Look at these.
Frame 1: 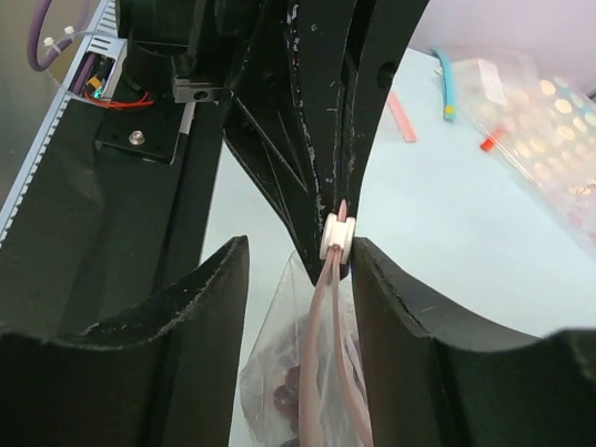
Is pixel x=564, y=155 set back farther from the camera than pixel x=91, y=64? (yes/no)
Yes
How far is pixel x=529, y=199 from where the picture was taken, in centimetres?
60.5 cm
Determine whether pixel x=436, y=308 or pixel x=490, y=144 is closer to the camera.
Pixel x=436, y=308
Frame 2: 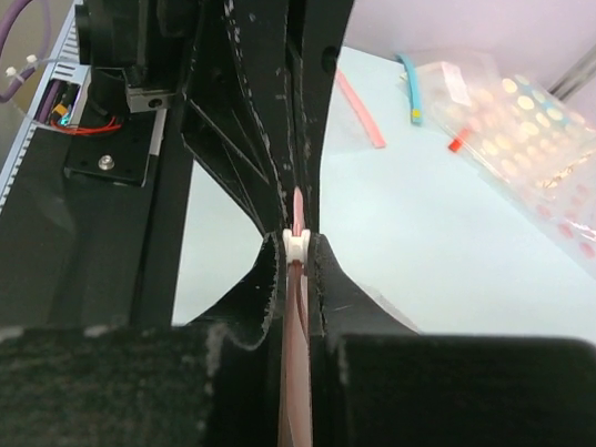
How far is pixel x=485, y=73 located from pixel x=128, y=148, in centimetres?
62.3 cm
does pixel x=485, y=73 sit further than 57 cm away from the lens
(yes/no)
Yes
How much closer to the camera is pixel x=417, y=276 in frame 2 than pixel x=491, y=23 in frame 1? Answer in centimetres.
21.5 cm
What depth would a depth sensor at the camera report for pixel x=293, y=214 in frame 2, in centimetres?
16.3 cm
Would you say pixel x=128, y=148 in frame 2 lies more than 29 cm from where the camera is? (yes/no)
Yes
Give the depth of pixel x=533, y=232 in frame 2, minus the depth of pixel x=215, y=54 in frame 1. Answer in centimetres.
44.8 cm
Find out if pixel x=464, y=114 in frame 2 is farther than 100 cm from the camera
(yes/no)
No
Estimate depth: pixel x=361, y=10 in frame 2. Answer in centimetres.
70.3 cm
